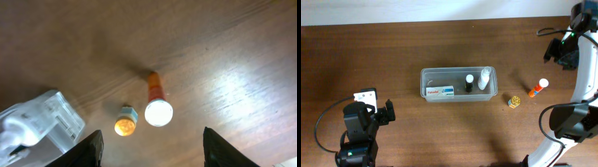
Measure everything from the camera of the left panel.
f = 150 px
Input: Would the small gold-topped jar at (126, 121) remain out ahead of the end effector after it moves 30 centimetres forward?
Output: No
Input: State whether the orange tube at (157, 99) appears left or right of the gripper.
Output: Right
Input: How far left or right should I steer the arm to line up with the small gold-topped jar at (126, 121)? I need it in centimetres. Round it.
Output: Left 4 centimetres
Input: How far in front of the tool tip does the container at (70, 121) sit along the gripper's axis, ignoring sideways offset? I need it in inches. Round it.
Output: Approximately 6 inches
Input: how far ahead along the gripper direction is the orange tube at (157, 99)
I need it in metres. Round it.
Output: Approximately 0.09 metres
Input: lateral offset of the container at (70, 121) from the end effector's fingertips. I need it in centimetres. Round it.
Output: Left 15 centimetres
